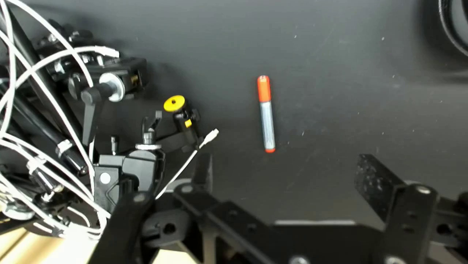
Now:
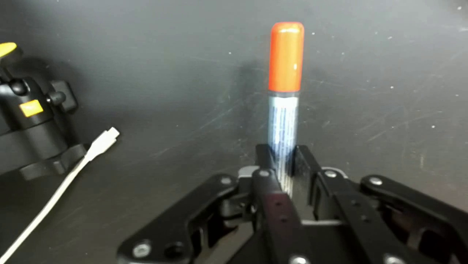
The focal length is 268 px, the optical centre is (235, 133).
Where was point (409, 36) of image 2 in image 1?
[367, 88]
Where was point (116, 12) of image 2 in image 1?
[221, 78]
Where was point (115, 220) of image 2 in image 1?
[212, 173]
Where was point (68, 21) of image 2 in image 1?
[200, 82]
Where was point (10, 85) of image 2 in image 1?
[180, 113]
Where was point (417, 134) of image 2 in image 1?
[374, 136]
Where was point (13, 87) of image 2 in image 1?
[181, 114]
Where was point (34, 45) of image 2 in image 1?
[184, 92]
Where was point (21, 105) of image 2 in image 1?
[185, 122]
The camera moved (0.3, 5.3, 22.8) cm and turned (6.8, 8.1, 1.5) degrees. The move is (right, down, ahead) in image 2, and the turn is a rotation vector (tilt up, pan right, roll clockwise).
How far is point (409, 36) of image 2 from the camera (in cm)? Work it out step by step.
Match in image 1: (367, 88)
Lens distortion: small
Corrected for the turn = (367, 88) rotated by (-6.8, -8.1, -1.5) degrees = (321, 119)
Disparity in x = 321 - 409 = -88 px
Pixels from centre = 321 - 235 = 86 px
Depth = (focal length * move right - pixels from centre * move ahead) / disparity = (268 * 0.3 - 86 * 22.8) / (-88) = (80.4 - 1960.8) / (-88) = -1880.4 / (-88) = 21.4 cm
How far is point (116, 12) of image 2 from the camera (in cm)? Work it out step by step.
Match in image 1: (221, 78)
Lens distortion: small
Corrected for the turn = (221, 78) rotated by (-6.8, -8.1, -1.5) degrees = (182, 111)
Disparity in y = 111 - 12 = 99 px
Pixels from centre = 111 - 133 = -22 px
Depth = (focal length * move down - pixels from centre * move ahead) / disparity = (268 * 5.3 - (-22) * 22.8) / 99 = (1420.4 - (-501.6)) / 99 = 1922 / 99 = 19.4 cm
